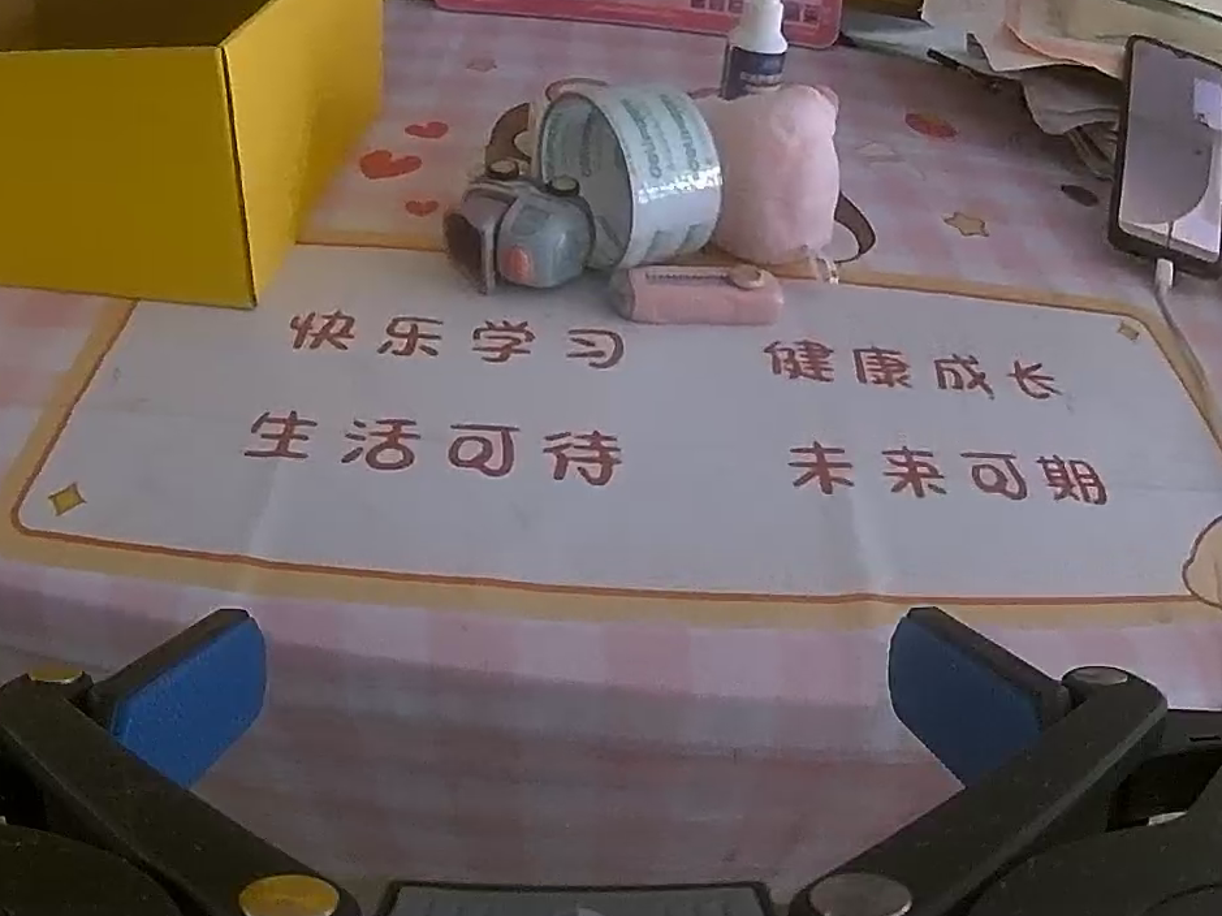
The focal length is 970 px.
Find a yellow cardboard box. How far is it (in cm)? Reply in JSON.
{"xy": [95, 109], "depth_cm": 33.6}
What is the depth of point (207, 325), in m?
0.389
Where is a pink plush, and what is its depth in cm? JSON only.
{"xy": [774, 139], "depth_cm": 40.8}
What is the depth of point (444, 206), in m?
0.475
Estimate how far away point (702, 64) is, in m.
0.656
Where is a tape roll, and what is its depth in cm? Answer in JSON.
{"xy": [638, 151], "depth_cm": 38.4}
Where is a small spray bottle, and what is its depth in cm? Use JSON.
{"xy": [752, 63], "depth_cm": 49.5}
